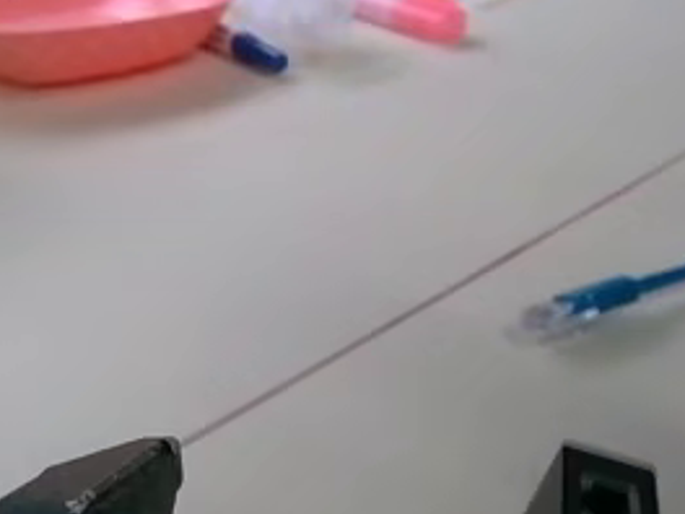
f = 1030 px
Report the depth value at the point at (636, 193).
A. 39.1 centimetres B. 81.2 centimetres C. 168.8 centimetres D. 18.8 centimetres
A
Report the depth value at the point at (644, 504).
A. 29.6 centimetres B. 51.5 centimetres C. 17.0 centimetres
C
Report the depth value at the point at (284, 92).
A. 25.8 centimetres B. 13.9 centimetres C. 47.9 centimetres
C
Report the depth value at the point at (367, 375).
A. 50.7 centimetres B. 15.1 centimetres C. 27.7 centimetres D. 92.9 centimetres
C
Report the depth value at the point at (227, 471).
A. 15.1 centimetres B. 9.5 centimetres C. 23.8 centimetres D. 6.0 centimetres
C
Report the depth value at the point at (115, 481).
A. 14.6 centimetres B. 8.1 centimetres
B
